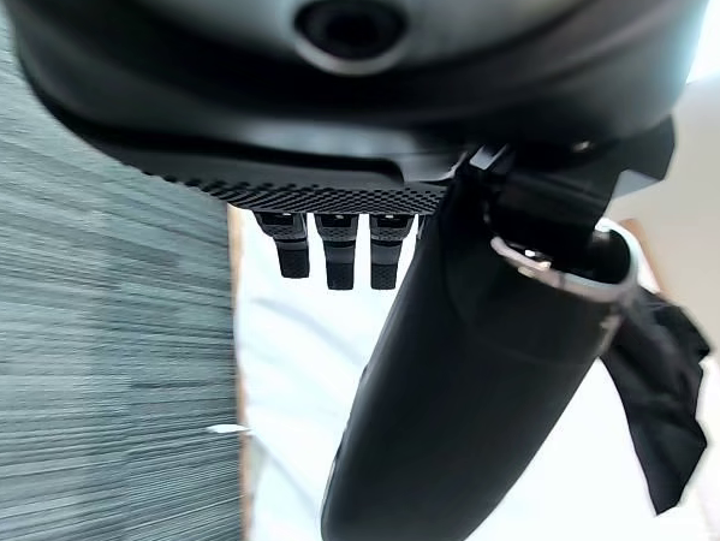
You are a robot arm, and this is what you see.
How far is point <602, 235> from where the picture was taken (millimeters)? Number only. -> 63
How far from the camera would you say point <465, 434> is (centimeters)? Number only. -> 6.5
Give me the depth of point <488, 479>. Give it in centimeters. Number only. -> 6.7
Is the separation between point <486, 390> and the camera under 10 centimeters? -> yes
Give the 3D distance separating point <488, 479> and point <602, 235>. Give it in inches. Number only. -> 1.9
